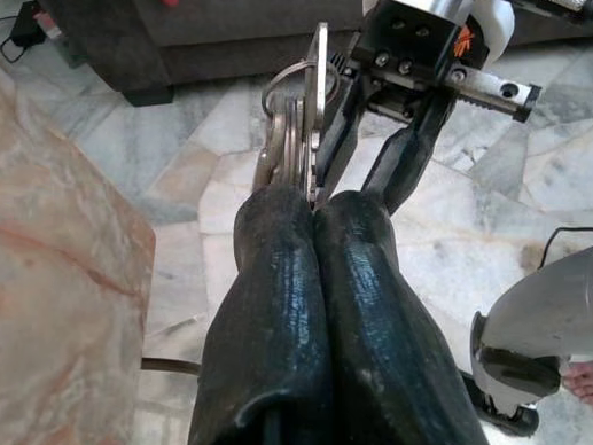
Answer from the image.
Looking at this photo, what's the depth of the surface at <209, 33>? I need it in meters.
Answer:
1.026 m
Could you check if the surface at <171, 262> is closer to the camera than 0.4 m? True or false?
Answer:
false
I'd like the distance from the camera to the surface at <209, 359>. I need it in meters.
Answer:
0.063 m
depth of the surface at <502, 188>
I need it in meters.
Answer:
1.052 m
